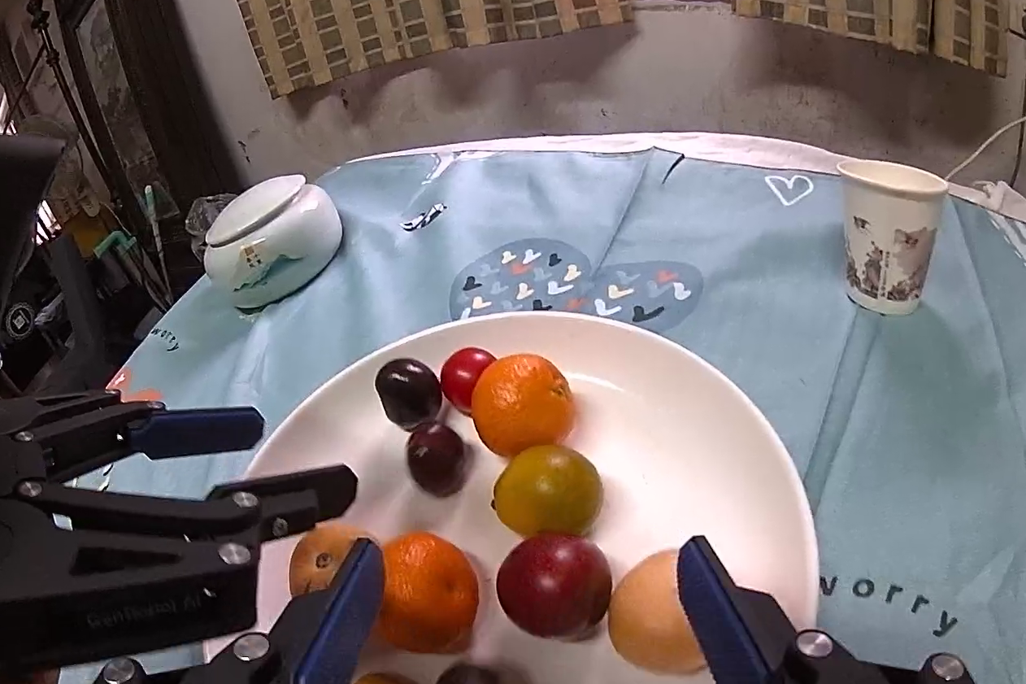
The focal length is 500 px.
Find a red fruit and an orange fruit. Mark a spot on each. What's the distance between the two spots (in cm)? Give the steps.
Red fruit: at (556, 581), depth: about 15.3 cm
Orange fruit: at (524, 404), depth: about 20.4 cm
Offset across the image: about 5.8 cm
Depth offset = 20.4 - 15.3 = 5.1 cm
Distance = sqrt(offset across the image^2 + depth offset^2) = sqrt(5.8^2 + 5.1^2) = 7.7 cm
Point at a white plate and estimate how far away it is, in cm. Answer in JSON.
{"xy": [687, 459], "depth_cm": 20.5}
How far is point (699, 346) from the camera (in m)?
0.260
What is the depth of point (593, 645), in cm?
17.0
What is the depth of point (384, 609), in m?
0.159
